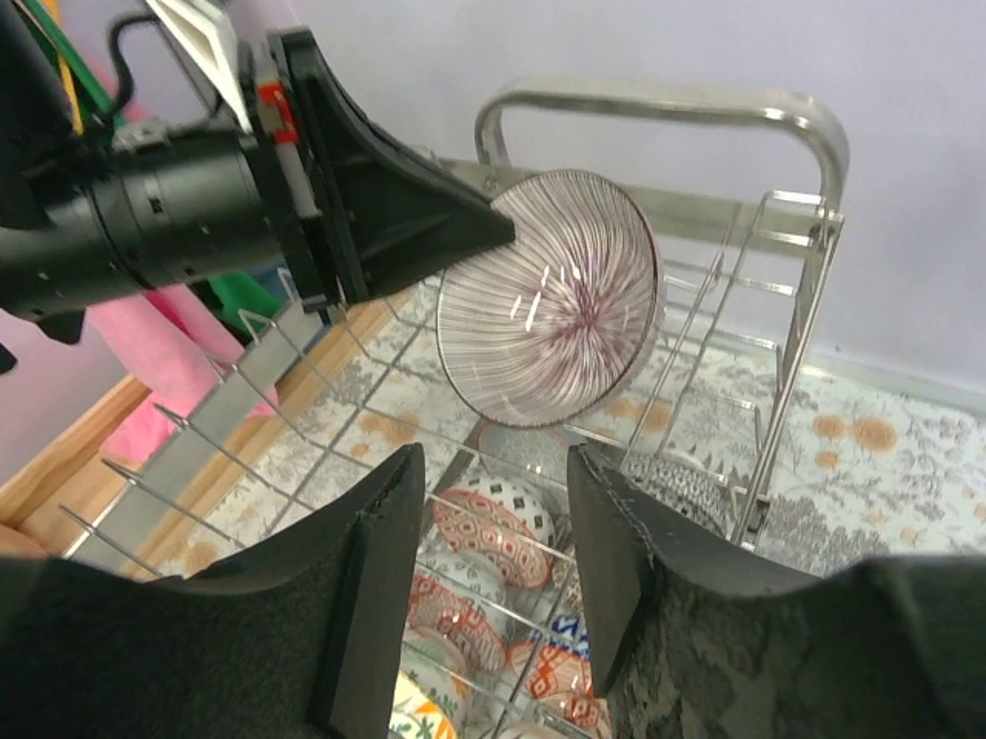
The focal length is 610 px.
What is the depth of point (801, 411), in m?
0.63
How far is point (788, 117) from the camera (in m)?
0.27
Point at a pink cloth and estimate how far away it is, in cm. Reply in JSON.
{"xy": [159, 331], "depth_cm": 50.0}
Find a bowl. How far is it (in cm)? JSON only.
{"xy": [549, 316], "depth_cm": 30.2}
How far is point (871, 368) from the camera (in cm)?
64.2
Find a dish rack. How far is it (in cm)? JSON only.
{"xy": [710, 237], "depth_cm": 32.3}
